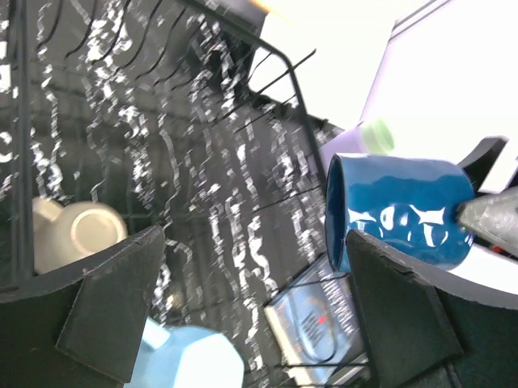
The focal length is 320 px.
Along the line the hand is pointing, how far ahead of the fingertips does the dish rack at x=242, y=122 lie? 15.3 inches
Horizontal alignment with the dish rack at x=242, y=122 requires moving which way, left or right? left
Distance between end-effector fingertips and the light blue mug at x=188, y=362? 4.9 inches
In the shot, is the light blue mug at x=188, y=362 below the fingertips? yes
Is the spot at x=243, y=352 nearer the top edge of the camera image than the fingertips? no
